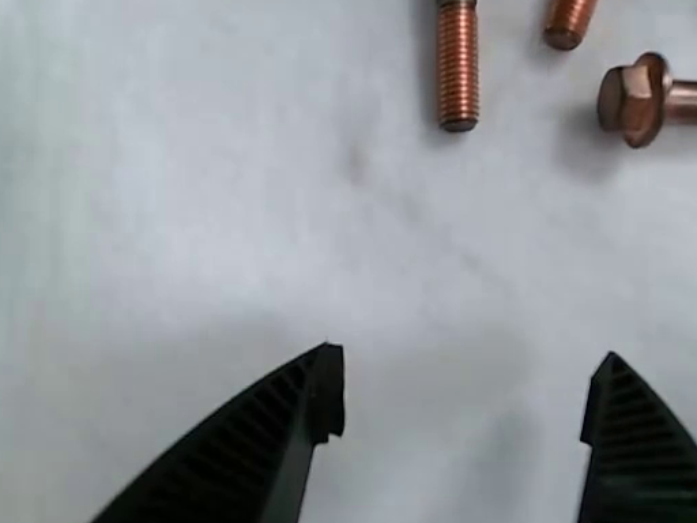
the spot at pixel <124, 450> distance from viewpoint: 14.2 centimeters
the spot at pixel <523, 234> z distance from camera: 13.9 centimeters
distance from camera to the spot at pixel <360, 499>: 13.1 centimeters
sensor-to-spot at pixel <4, 25> distance: 16.5 centimeters
